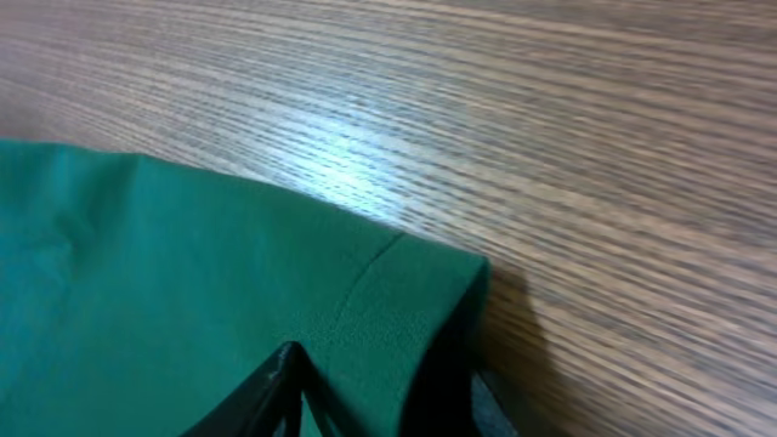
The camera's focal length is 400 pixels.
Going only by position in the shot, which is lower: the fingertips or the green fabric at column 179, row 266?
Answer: In the shot, the fingertips appear lower than the green fabric at column 179, row 266.
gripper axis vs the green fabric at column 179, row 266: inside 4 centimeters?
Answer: nope
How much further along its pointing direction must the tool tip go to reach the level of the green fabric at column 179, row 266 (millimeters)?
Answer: Still 51 millimeters.
